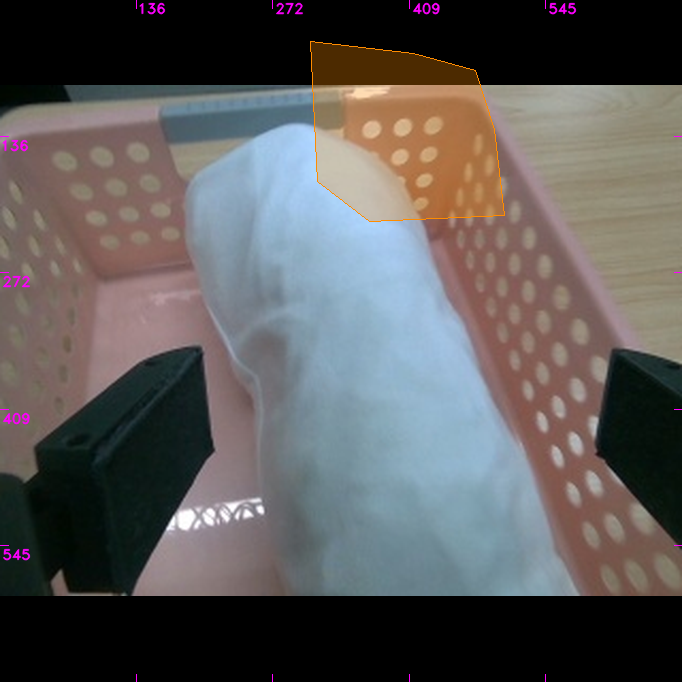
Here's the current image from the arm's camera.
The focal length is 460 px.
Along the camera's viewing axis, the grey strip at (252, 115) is 8.0 in out.
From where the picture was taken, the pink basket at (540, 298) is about 7.0 in away.
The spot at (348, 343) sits 5.4 in from the camera.
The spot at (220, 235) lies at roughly 7.6 in from the camera.
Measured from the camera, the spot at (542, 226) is 6.8 in away.
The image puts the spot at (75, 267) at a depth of 9.2 in.
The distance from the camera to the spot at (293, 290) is 6.1 in.
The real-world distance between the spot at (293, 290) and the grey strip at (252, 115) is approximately 3.8 in.
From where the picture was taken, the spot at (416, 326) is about 5.4 in away.
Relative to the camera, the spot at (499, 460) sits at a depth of 4.8 in.
